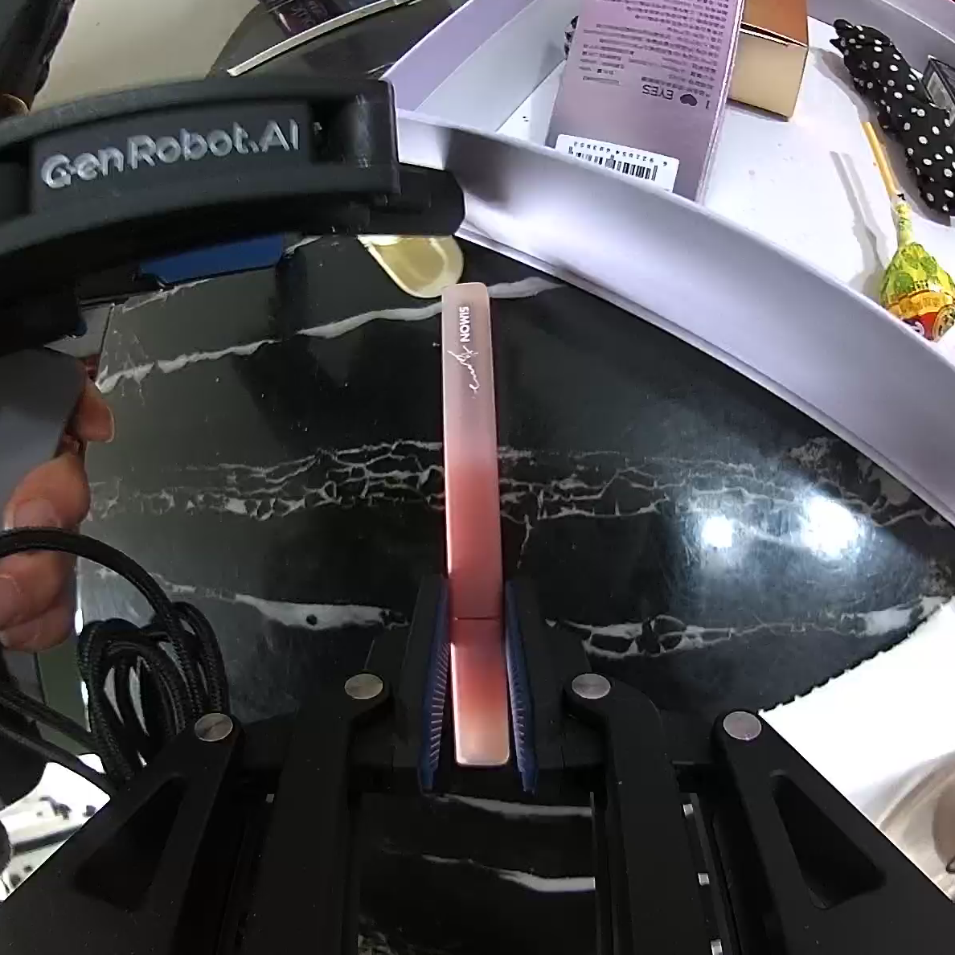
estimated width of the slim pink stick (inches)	0.5
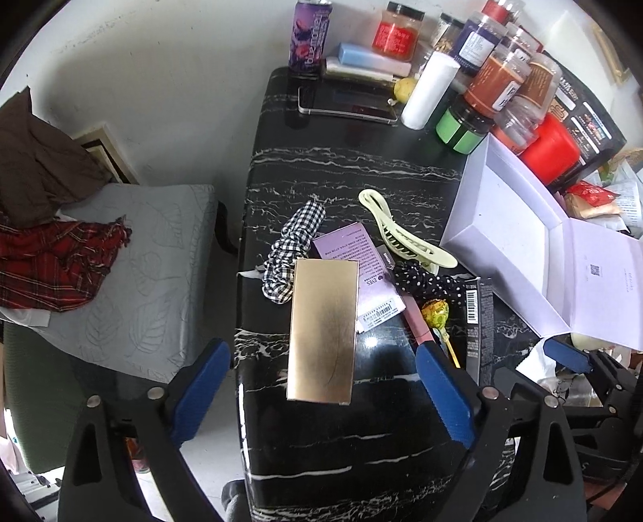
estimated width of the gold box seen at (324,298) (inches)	1.7
